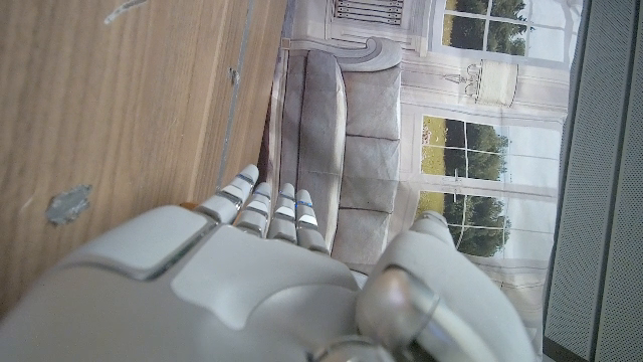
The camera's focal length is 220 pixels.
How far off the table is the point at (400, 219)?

around 41.6cm

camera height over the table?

around 11.6cm

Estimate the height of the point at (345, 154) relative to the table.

around 22.5cm

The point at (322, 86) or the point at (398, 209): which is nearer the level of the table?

the point at (322, 86)

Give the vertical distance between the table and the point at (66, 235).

around 0.0cm

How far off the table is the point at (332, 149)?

around 19.0cm

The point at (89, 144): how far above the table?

around 0.0cm

